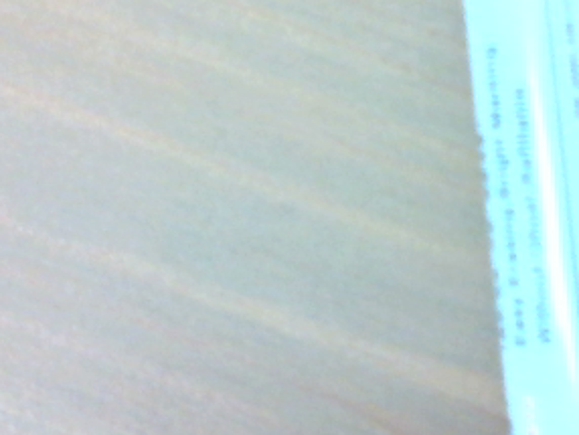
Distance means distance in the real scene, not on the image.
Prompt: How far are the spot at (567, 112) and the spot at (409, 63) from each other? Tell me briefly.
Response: It's about 2.4cm.

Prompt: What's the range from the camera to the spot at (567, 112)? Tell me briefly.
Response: Roughly 13.0cm.

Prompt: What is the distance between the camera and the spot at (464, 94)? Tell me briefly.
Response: Roughly 14.5cm from the viewpoint.

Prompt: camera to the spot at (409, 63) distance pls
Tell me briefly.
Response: 14.6cm.

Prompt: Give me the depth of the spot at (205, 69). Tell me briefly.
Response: The camera is 14.9cm from the spot at (205, 69).

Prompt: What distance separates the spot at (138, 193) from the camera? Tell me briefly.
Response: 14.9cm or so.

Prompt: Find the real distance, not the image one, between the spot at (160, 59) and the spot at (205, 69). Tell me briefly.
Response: Approximately 0.5cm.

